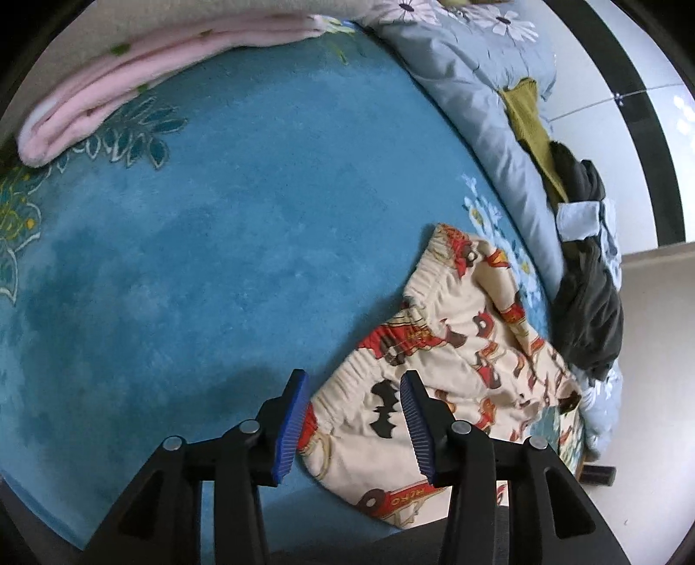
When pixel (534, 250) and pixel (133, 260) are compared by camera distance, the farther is pixel (534, 250).
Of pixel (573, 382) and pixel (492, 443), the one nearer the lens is pixel (492, 443).
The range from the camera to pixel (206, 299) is 0.126 m.
